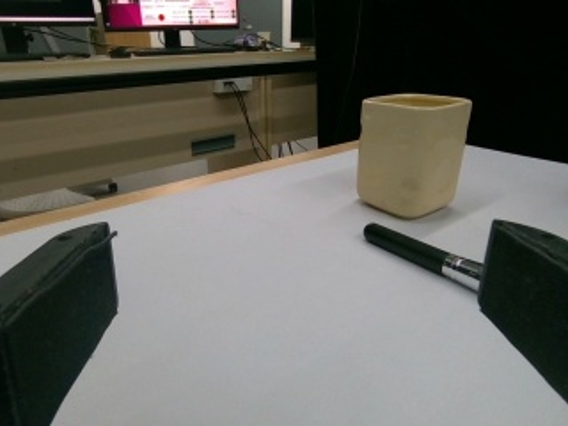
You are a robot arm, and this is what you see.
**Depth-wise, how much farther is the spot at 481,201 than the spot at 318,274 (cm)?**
It's 13.7 cm farther away.

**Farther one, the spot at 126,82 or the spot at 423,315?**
The farther one is the spot at 126,82.

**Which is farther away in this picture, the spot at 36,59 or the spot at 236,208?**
The farther one is the spot at 36,59.

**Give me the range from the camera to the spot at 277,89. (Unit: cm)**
165.7 cm or so.

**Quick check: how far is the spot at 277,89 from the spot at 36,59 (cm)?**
My estimate is 95.5 cm.

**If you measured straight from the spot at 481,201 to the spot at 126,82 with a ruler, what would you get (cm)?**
Straight line: 95.8 cm.

